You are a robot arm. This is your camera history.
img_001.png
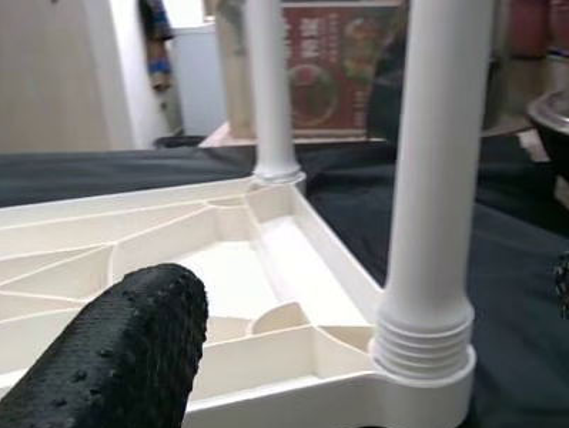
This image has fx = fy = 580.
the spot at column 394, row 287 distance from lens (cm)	25
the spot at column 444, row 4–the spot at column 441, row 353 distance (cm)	15
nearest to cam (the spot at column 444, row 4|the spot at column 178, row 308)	spot at column 178, row 308
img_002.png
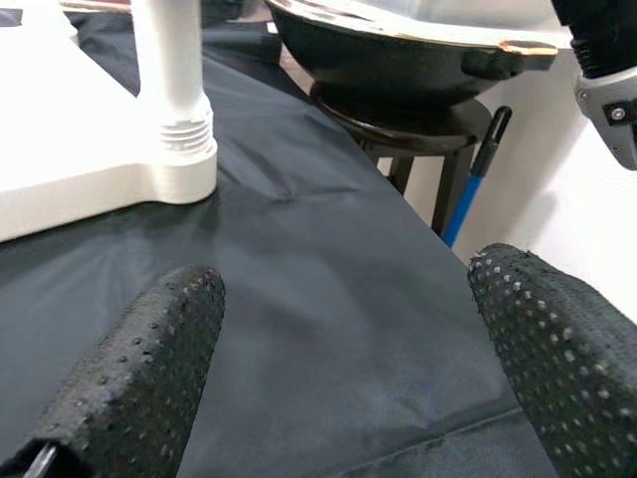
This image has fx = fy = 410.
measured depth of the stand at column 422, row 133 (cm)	53
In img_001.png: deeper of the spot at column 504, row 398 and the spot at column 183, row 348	spot at column 504, row 398
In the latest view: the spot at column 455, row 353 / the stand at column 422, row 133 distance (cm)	37
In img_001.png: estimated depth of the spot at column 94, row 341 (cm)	7
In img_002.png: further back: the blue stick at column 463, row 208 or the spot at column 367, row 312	blue stick at column 463, row 208
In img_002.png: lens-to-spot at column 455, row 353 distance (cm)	24
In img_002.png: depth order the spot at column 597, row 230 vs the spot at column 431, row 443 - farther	spot at column 597, row 230
